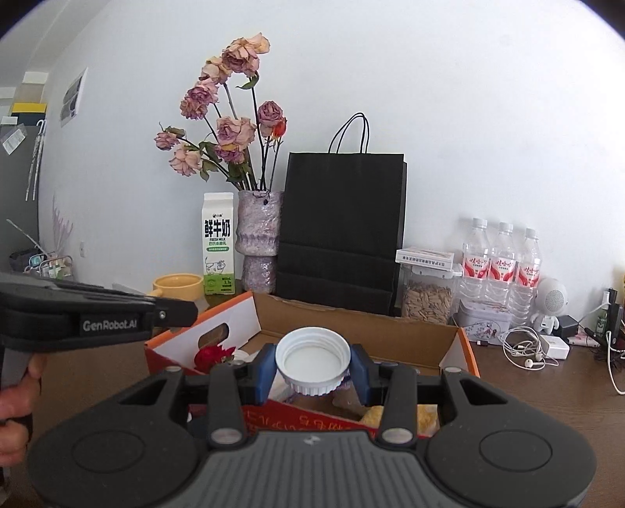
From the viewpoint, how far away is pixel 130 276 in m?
1.05

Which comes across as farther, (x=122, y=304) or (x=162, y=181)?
(x=162, y=181)

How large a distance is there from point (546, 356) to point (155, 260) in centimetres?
117.7

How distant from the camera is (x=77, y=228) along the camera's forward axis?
1224mm

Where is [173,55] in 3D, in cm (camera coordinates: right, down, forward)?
(-53.3, -86.0, 75.3)

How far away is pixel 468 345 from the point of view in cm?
30.5

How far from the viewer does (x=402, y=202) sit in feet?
1.68

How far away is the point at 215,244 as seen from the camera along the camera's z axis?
61.6 cm

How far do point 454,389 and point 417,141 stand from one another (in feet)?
2.04

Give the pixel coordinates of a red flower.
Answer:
[211, 357]

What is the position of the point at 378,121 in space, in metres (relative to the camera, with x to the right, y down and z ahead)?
(0.148, -0.365, 0.579)

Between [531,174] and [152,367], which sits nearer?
[152,367]

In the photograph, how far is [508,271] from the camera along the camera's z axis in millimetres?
496

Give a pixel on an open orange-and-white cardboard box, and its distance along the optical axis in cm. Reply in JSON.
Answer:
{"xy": [353, 317], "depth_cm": 40.9}

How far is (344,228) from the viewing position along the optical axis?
55.8cm

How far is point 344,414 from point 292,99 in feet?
2.33

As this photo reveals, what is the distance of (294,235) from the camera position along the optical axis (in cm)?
60.5

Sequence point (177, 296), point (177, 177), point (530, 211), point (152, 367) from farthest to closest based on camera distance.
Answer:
1. point (177, 177)
2. point (530, 211)
3. point (177, 296)
4. point (152, 367)

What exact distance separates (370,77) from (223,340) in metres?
0.65

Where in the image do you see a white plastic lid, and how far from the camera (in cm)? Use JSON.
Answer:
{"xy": [312, 357], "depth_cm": 13.9}
